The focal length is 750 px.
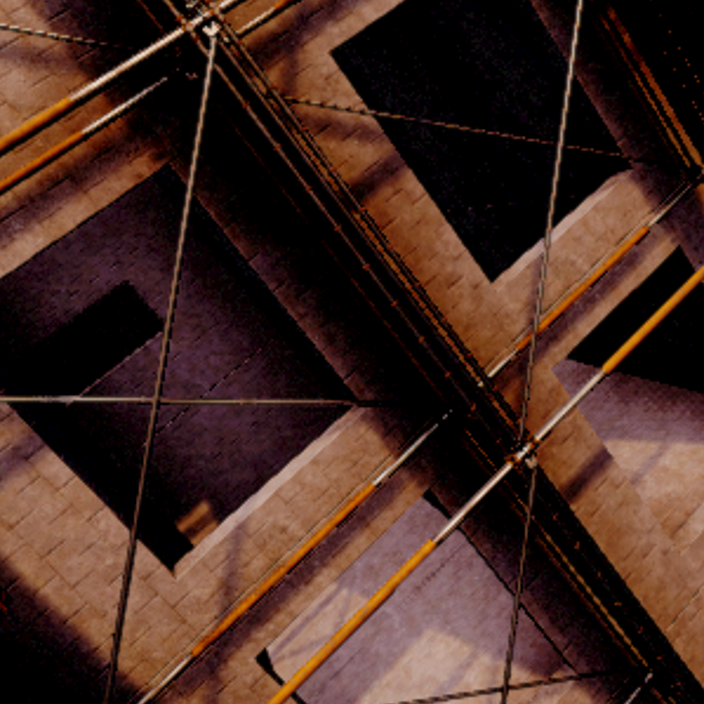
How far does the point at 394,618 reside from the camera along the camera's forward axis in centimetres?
1243

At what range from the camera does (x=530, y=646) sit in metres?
9.99

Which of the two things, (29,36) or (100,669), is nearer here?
(29,36)

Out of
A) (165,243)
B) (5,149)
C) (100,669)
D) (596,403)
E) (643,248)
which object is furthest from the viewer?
(165,243)

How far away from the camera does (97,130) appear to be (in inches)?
247

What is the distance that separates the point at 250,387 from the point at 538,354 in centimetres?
834

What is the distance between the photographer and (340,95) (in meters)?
7.00

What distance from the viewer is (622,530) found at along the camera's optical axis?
8.55 meters

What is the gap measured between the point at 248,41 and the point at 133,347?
12730 mm

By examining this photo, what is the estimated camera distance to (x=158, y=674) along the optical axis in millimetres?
7282

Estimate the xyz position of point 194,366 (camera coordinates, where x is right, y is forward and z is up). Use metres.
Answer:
(-2.90, 14.95, -0.16)

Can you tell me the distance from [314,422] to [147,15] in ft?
34.3

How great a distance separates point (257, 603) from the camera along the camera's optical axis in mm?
7449

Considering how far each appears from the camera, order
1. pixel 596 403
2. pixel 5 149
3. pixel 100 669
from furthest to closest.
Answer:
pixel 596 403, pixel 100 669, pixel 5 149

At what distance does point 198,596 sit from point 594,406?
8.27 metres

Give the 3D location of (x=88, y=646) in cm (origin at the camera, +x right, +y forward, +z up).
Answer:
(-216, 708, -241)

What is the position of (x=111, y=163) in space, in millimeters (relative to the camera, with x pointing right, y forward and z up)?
(-2005, 6560, 1638)

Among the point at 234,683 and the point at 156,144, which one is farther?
the point at 234,683

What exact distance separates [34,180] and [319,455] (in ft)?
11.3

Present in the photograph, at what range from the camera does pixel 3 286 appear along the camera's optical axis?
45.5 ft

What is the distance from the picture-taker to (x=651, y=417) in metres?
11.9

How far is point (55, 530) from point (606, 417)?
894 cm
